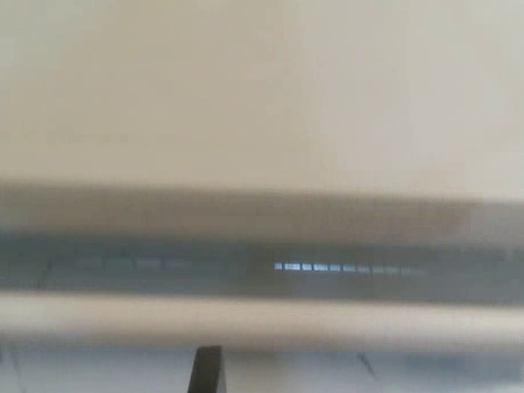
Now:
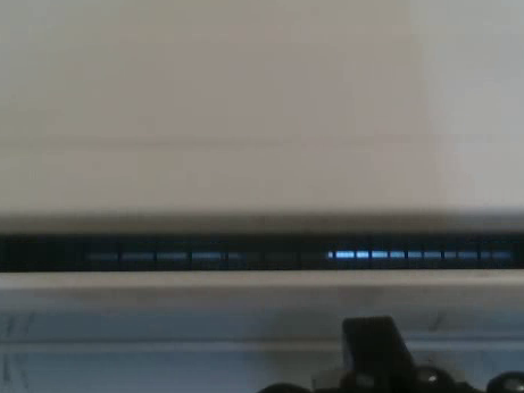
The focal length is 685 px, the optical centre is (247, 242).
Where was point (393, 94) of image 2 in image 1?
[314, 119]
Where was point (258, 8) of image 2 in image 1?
[226, 57]
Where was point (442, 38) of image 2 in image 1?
[348, 84]
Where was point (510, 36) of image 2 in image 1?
[392, 85]
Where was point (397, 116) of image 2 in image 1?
[316, 133]
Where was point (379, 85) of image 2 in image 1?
[305, 112]
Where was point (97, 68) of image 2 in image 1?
[115, 91]
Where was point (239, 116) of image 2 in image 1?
[211, 127]
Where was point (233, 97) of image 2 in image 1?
[208, 114]
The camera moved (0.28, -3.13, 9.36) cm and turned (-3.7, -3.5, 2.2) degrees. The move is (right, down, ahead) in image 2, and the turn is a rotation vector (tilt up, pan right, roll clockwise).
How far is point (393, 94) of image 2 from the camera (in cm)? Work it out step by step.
Match in image 1: (314, 119)
Lens distortion: small
Corrected for the turn = (314, 119) rotated by (3.7, 3.5, -2.2) degrees = (352, 68)
Shift in x = 352 - 393 = -41 px
Pixels from centre = 352 - 247 = 105 px
Depth = (focal length * move right - pixels from centre * move ahead) / shift = (685 * 0.28 - 105 * 9.36) / (-41) = (191.8 - 982.8) / (-41) = -791 / (-41) = 19.3 cm
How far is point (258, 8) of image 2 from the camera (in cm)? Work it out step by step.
Match in image 1: (226, 57)
Lens distortion: small
Corrected for the turn = (226, 57) rotated by (3.7, 3.5, -2.2) degrees = (260, 9)
Shift in x = 260 - 258 = 2 px, too small to triangulate
Depth by eye ≈ 20.8 cm
